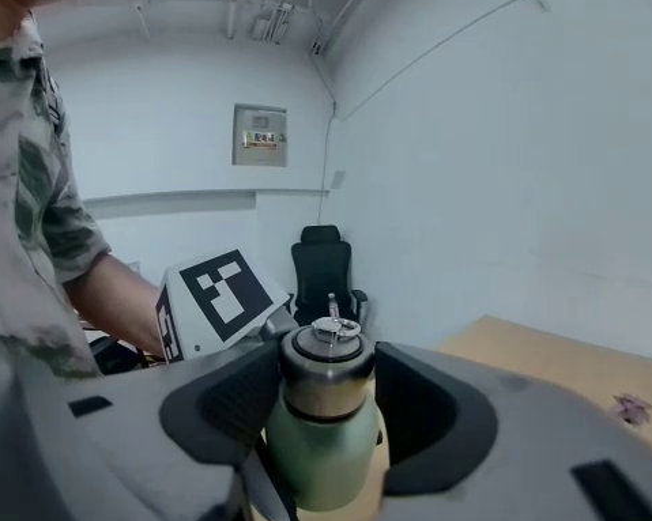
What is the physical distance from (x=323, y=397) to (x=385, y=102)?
1.730 m

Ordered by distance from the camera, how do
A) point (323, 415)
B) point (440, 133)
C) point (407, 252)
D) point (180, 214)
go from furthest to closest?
point (180, 214) > point (407, 252) > point (440, 133) > point (323, 415)

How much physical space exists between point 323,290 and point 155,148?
6.437 feet

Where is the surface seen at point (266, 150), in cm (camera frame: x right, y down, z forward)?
(-55.9, -102.1, 171.6)

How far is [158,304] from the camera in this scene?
0.128 metres

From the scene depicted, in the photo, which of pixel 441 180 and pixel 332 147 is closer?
pixel 441 180

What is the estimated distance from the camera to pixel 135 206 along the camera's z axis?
1387 millimetres

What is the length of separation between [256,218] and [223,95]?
1.207 metres

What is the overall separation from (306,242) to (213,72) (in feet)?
6.216

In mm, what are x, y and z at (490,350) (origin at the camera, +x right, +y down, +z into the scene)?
(547, 308, 554)

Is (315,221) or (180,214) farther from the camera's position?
(315,221)

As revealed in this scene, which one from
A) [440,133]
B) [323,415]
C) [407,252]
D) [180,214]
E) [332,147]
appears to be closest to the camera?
[323,415]

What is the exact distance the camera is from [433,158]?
101.2 cm

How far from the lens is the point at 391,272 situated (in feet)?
4.874

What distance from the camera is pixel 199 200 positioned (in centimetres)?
162.8

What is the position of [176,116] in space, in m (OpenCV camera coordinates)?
(-1.311, -1.236, 1.305)

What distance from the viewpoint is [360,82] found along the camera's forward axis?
142.1 centimetres

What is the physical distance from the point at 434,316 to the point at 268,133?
202.3 centimetres

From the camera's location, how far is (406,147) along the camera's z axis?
1.174m

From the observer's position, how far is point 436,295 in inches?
44.72

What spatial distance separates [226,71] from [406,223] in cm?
212.8

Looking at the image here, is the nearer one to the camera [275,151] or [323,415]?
[323,415]

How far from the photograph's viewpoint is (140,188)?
4.304ft
